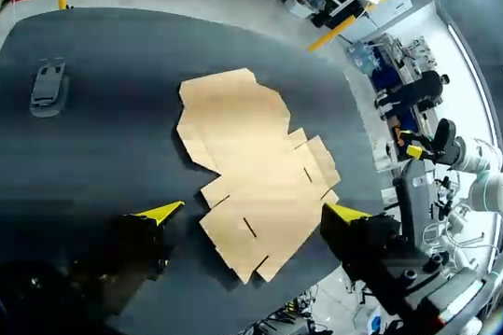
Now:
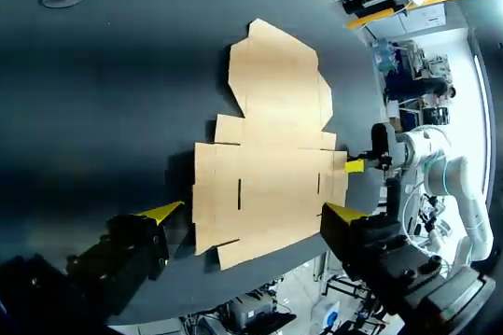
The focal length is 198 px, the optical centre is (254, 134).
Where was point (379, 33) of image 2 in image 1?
[353, 37]
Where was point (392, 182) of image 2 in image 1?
[399, 181]
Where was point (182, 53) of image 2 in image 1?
[155, 141]
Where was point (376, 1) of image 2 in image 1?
[341, 7]
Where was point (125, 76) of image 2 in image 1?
[116, 170]
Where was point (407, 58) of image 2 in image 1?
[386, 52]
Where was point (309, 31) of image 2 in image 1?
[268, 76]
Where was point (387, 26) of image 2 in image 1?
[359, 28]
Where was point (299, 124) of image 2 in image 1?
[273, 171]
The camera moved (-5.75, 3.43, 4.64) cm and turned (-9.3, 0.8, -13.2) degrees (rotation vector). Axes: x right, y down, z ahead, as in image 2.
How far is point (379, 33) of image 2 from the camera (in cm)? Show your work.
In image 1: (353, 37)
Lens distortion: too large to triangulate
Depth by eye ~ 318.6 cm
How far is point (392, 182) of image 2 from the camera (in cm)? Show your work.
In image 1: (399, 181)
Lens distortion: too large to triangulate
Depth by eye ~ 107.8 cm
